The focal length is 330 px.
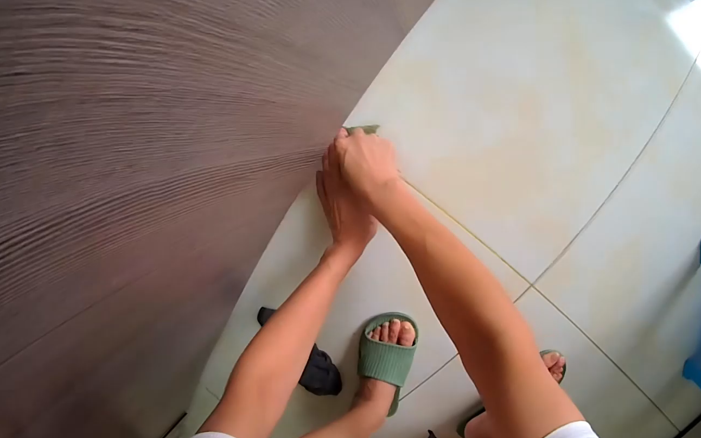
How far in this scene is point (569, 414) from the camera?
0.570 feet

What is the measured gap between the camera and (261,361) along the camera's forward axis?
0.32 meters

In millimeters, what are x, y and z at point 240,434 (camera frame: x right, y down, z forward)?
(-105, 194, 247)

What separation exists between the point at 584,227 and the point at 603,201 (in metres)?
0.05

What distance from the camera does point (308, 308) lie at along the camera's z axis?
37.7 centimetres

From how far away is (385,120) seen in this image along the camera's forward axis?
1.588ft

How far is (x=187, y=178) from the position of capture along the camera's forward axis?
18.7 cm

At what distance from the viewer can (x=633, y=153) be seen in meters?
0.37

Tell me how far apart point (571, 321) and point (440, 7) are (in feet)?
1.85

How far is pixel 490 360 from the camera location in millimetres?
242

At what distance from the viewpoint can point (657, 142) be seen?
0.35 metres

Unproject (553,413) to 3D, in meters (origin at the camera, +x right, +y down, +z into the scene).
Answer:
(0.144, 0.139, 0.176)

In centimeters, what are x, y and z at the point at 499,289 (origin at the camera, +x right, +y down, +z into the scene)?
(13.2, 6.2, 27.0)

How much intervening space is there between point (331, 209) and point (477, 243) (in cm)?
23.0

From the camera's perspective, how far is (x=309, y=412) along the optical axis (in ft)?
2.06

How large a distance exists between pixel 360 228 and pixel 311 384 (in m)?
0.37
